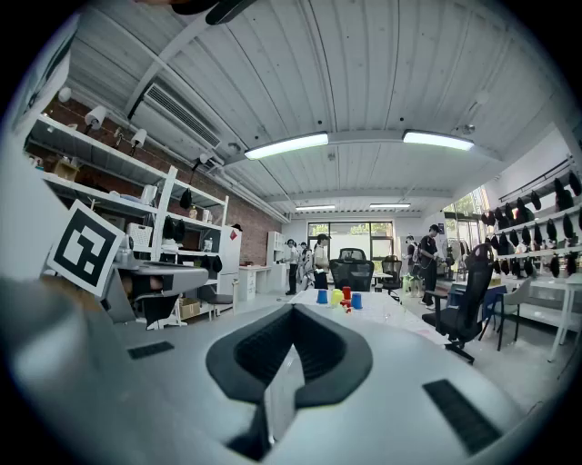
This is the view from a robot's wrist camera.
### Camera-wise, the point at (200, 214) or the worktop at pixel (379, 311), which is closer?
the worktop at pixel (379, 311)

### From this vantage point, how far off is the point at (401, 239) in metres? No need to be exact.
about 4.1 metres

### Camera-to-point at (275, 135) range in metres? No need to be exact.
about 1.9 metres

